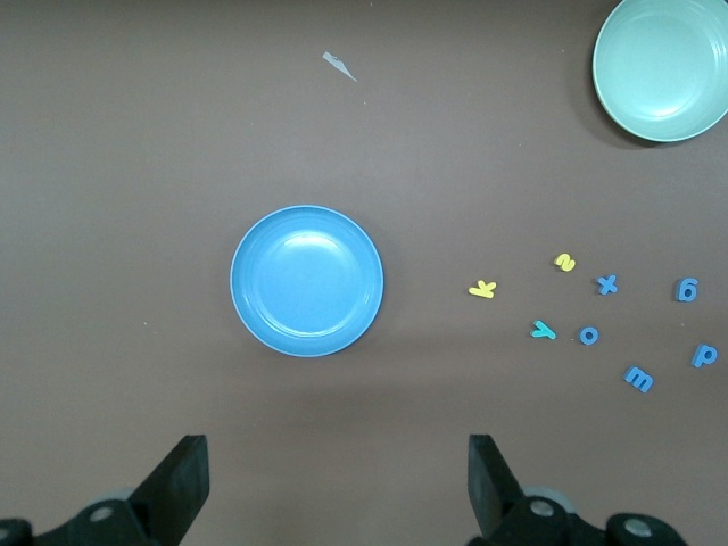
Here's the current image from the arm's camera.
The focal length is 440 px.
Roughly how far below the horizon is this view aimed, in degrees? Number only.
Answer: 86
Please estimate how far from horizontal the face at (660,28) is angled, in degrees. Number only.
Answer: 1
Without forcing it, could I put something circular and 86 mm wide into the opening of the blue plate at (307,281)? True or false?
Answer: True
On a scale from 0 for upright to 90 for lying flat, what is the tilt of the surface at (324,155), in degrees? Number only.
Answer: 90
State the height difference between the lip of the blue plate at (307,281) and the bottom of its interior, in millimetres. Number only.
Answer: 17
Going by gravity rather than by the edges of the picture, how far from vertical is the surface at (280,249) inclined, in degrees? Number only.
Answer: 86
